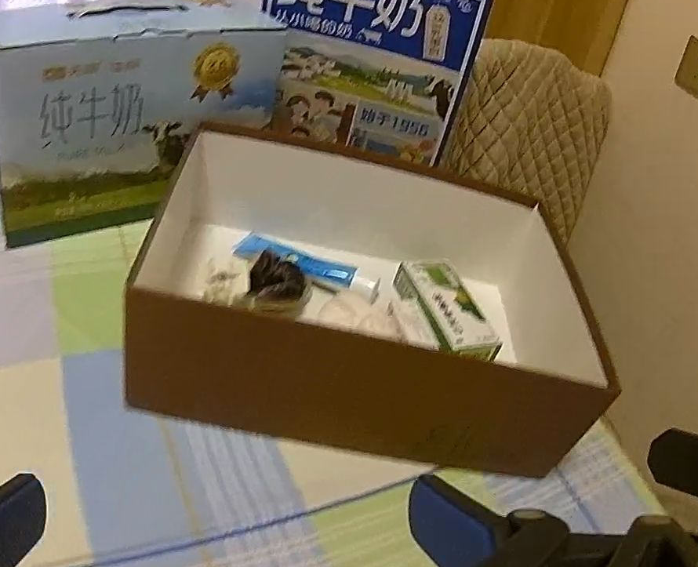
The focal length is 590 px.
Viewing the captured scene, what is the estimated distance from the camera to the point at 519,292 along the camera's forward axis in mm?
581

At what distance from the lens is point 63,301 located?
0.455 meters

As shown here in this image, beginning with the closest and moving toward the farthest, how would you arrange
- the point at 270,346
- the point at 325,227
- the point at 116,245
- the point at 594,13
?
the point at 270,346, the point at 116,245, the point at 325,227, the point at 594,13

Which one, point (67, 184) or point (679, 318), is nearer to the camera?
point (67, 184)

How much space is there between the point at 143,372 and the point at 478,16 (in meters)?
0.469

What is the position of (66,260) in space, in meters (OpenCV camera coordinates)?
(-0.257, -0.025, 0.493)

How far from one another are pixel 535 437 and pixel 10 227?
479mm

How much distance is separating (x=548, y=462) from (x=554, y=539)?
1.246ft

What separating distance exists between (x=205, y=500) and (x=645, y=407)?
89.2 centimetres

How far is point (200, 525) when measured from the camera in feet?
1.133

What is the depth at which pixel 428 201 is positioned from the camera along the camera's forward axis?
1.865ft

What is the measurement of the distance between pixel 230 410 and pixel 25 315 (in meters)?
0.199

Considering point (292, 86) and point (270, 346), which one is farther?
point (292, 86)

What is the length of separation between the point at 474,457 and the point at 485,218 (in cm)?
25.1

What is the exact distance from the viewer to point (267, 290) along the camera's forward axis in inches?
19.35

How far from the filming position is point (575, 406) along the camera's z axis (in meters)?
0.387

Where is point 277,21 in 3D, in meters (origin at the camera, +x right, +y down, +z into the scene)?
(-0.059, -0.255, 0.526)

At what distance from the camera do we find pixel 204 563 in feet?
1.072

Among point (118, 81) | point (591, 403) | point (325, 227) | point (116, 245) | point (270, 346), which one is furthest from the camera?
point (325, 227)

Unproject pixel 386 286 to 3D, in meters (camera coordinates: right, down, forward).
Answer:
(0.037, 0.003, 0.585)

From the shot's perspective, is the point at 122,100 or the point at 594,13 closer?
the point at 122,100

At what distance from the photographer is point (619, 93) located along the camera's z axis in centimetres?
93.8

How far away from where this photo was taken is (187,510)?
350 millimetres
